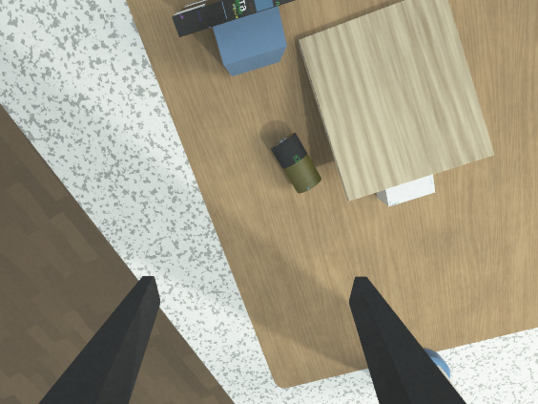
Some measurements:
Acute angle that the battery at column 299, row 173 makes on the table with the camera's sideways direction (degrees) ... 58
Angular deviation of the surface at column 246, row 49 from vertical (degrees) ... 90
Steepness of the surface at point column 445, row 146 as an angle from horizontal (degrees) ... 18
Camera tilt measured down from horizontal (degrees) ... 73
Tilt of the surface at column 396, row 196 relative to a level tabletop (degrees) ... 0
